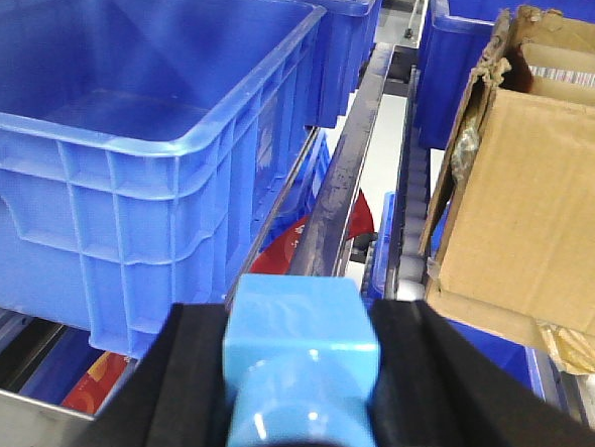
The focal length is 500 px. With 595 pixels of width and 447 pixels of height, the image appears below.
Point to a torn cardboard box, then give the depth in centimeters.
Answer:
(527, 200), 32.2 centimeters

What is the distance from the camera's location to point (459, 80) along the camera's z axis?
0.622 meters

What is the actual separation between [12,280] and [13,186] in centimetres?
8.6

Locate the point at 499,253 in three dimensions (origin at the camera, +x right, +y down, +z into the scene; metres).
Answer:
(0.137, 0.020, 0.347)

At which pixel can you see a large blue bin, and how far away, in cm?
(126, 190), 26.4 cm

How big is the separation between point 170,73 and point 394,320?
24.79 inches

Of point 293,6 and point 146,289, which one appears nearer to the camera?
point 146,289

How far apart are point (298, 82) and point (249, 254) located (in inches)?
7.88

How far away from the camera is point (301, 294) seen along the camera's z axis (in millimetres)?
109

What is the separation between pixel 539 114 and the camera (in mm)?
296

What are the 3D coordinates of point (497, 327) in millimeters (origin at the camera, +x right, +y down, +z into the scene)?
(149, 78, 385)

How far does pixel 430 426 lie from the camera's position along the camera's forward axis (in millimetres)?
81

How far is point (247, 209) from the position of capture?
0.407 metres

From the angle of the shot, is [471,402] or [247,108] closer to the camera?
[471,402]

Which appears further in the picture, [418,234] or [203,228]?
[418,234]

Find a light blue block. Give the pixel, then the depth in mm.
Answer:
(296, 366), 91 mm

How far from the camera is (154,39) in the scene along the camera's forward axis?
64.3 centimetres

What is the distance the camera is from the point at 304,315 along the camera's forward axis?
10.2cm

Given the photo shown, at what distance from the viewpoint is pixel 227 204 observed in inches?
13.52

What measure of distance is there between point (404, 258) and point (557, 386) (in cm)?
15.9

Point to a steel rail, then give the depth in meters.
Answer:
[341,180], 0.536 meters
